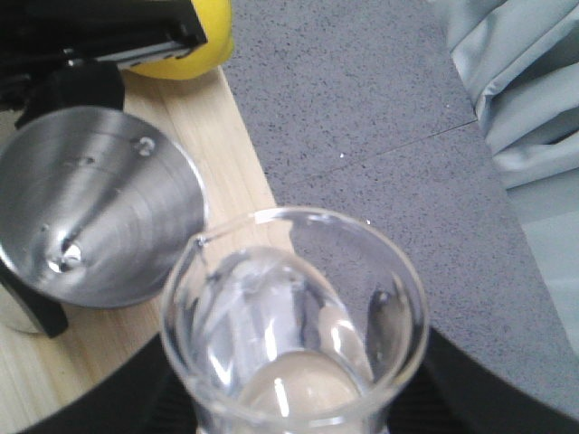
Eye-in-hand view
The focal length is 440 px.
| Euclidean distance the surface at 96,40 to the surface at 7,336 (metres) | 0.126 |
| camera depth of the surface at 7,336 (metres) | 0.184 |
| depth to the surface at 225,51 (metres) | 0.242 |
